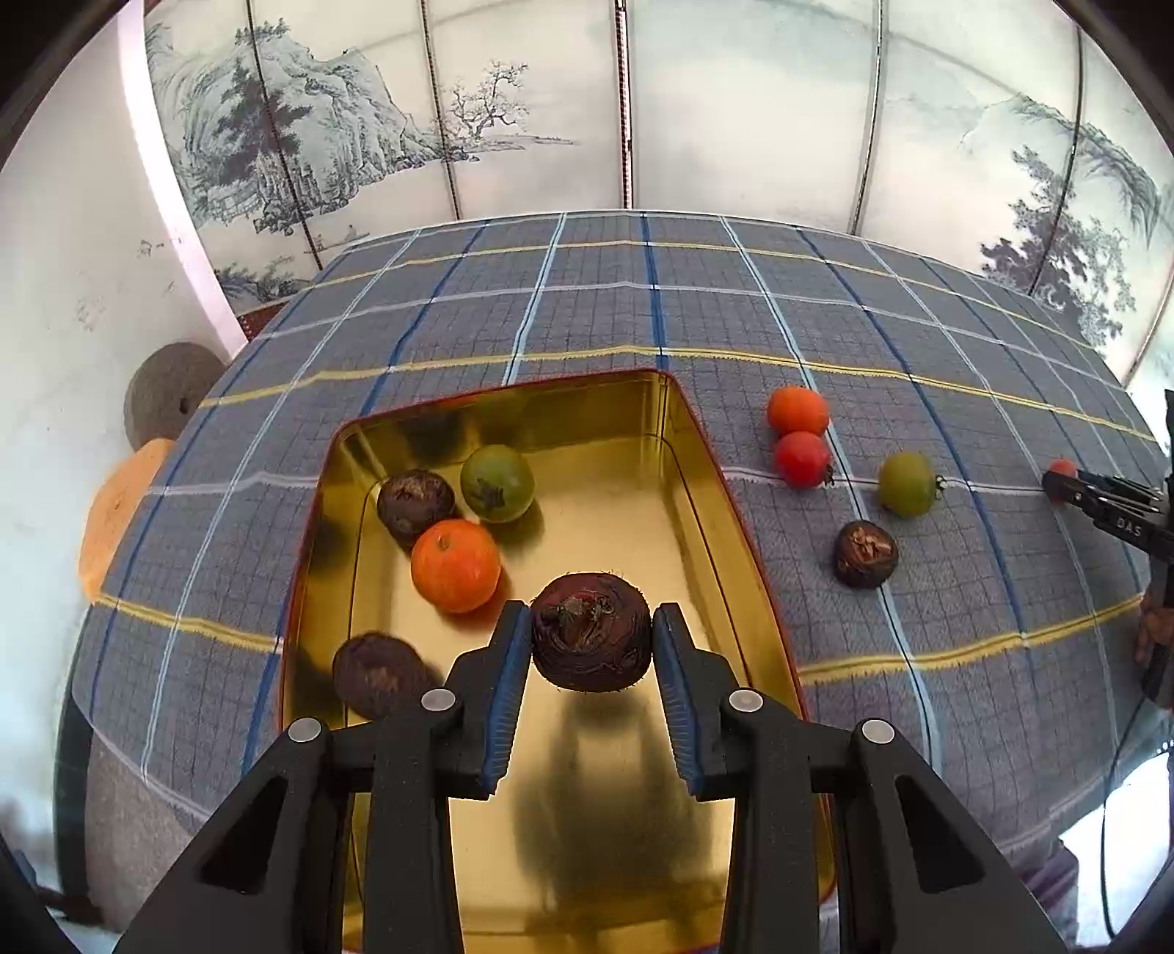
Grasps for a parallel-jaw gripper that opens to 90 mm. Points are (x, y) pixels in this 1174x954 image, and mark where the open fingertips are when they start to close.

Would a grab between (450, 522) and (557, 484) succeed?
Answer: Yes

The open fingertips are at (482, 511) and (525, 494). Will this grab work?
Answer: No

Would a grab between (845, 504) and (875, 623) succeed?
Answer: Yes

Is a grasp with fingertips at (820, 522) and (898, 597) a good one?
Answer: Yes

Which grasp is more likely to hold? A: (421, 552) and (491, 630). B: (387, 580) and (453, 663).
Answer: A

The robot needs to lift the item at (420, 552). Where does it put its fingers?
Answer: [[400, 580], [531, 569]]

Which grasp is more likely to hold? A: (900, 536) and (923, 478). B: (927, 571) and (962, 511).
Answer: A

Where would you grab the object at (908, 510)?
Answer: [[881, 456], [927, 537]]

